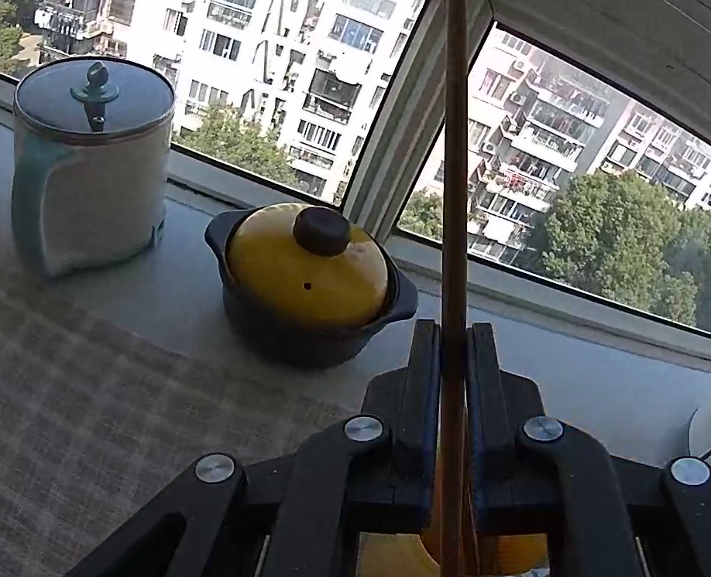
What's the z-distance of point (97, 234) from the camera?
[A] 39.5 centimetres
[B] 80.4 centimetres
A

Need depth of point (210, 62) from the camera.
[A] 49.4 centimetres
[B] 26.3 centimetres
A

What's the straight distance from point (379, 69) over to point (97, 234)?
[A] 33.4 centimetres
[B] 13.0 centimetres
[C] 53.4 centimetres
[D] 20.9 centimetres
A

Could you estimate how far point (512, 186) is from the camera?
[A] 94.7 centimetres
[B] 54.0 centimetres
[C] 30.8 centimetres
B

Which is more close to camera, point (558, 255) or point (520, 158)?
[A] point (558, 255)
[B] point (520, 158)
B

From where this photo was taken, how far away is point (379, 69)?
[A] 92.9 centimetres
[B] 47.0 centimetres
B

